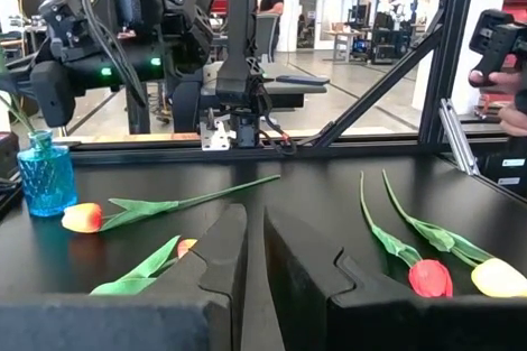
Input: How far is the blue vase near (x=47, y=178) displaced sideways from the gripper fingers?
1) right by 9.3 in
2) left by 9.3 in
Output: 2
Input: Along the approach direction, how far must the gripper still advance to reach the blue vase near (x=47, y=178)?
1) 37.0 in
2) 62.8 in
3) 12.8 in
4) 21.8 in
Output: 3
